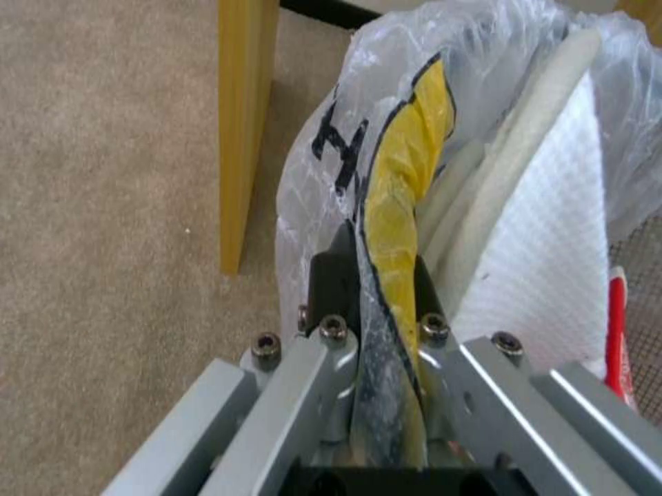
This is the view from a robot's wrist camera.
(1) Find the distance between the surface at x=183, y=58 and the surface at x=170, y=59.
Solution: Close to 0.026 metres.
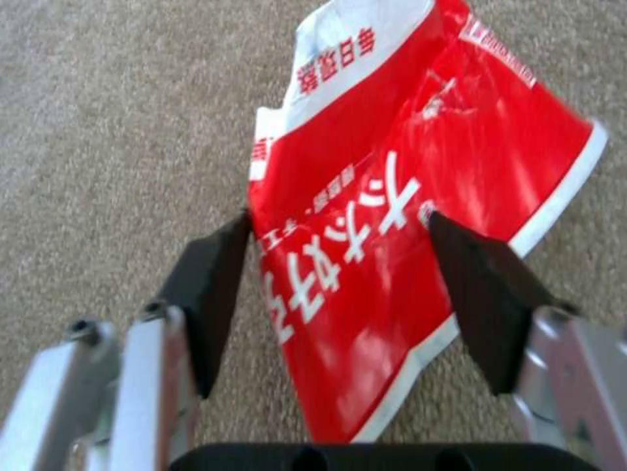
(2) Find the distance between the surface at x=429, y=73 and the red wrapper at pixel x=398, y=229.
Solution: Close to 0.060 metres.
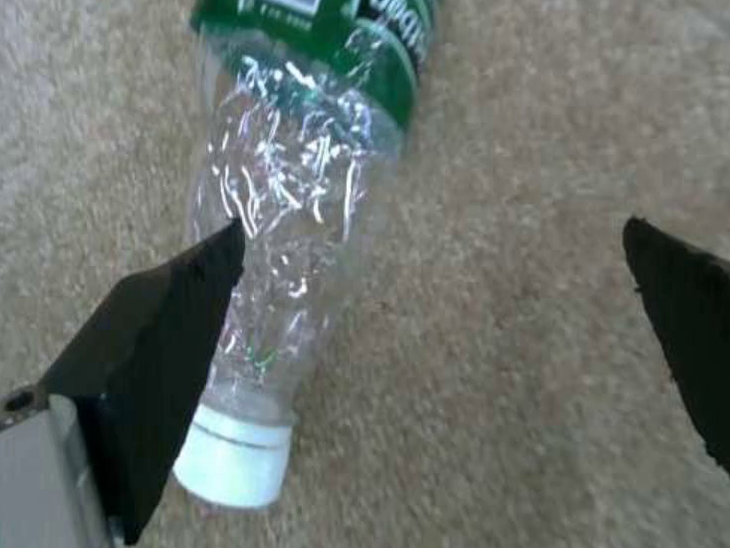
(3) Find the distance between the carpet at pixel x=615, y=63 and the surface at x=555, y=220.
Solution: Close to 0.048 metres.
